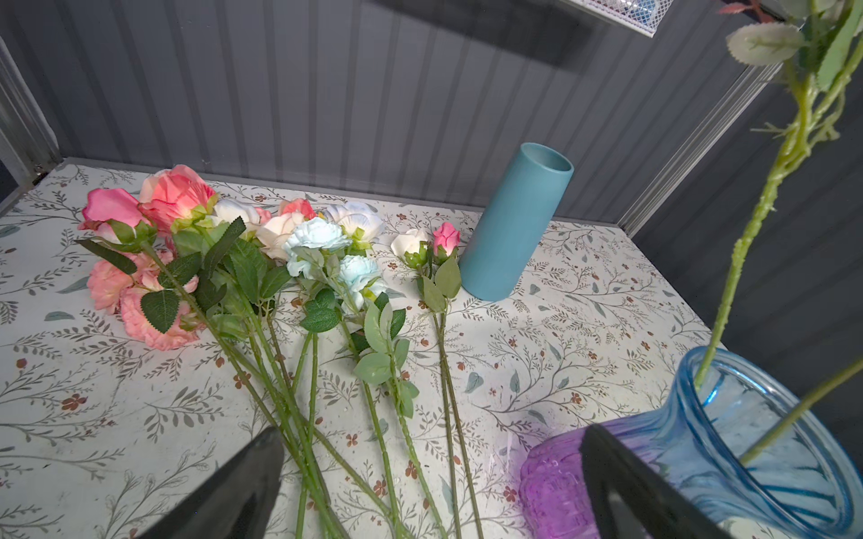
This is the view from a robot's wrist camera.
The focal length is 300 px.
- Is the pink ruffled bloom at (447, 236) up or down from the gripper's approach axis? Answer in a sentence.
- In the end effector's frame, the vertical direction toward the pink ruffled bloom at (447, 236) is down.
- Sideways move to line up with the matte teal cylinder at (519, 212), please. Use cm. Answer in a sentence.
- To be in line with the matte teal cylinder at (519, 212), the fingertips should slide 11.7 cm to the right.
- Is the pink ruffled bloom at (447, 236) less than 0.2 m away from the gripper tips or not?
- no
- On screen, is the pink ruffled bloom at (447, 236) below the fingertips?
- No.
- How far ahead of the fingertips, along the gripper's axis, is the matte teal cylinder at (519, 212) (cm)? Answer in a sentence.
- Along where the gripper points, the separation between its tips and the matte teal cylinder at (519, 212) is 31.3 cm.
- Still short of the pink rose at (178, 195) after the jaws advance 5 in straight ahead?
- yes
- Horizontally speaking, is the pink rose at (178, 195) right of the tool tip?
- no
